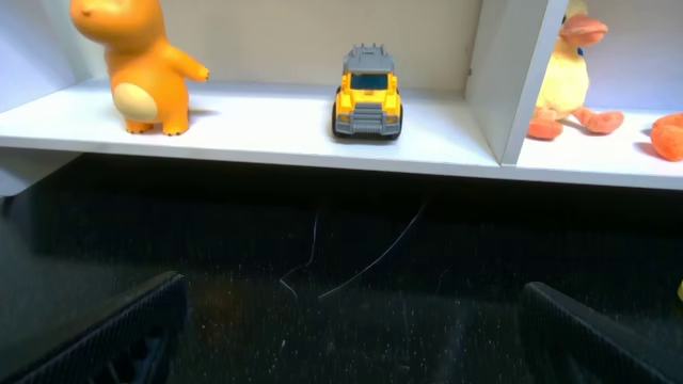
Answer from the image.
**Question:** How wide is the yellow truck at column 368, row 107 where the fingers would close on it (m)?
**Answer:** 0.052 meters.

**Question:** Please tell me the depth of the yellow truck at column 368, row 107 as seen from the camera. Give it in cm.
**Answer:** 29.0 centimeters.

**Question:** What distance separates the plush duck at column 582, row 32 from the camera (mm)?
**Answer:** 299 millimeters.

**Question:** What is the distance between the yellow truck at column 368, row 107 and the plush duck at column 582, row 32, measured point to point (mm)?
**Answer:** 200 millimeters.

